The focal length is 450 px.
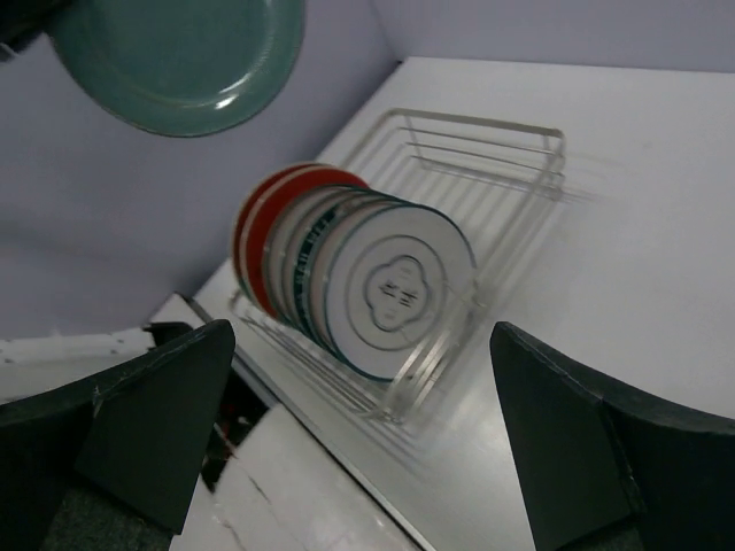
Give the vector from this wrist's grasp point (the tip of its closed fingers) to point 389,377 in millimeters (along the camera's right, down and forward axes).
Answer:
(20, 99, 357)

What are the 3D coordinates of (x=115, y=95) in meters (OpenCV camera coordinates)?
(-0.228, -0.153, 0.387)

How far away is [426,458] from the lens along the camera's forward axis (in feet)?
1.628

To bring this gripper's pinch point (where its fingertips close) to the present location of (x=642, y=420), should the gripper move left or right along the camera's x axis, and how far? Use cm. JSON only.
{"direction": "right", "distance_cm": 4.6}

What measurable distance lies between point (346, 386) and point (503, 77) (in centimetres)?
59.9

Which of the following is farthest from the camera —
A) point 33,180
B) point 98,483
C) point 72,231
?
point 72,231

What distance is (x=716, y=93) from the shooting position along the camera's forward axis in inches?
22.71

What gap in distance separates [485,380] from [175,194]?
25.39 inches

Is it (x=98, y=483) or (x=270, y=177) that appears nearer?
(x=98, y=483)

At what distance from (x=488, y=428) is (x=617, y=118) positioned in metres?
0.466

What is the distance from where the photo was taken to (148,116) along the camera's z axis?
39.1 centimetres

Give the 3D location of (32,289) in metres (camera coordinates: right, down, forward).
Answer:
(-0.565, 0.029, 0.729)

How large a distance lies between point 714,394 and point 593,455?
431mm

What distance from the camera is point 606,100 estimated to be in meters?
0.657

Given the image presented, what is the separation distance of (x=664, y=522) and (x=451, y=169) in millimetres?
700

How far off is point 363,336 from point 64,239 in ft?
1.877

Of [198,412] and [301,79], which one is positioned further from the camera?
[301,79]

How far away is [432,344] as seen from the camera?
530 mm

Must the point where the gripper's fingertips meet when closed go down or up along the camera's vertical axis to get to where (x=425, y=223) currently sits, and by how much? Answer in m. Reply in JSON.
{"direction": "up", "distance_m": 0.073}

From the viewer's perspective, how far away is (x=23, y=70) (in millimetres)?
633

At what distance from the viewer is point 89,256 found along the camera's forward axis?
30.27 inches

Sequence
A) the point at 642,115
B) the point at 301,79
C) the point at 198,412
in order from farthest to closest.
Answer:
1. the point at 301,79
2. the point at 642,115
3. the point at 198,412

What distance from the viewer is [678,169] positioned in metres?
0.545

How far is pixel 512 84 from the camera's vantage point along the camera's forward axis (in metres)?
0.775

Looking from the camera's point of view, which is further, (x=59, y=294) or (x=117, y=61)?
(x=59, y=294)

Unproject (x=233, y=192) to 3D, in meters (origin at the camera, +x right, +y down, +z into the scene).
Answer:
(-0.288, -0.160, 0.901)

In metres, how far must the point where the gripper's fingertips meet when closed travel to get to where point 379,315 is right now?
0.348
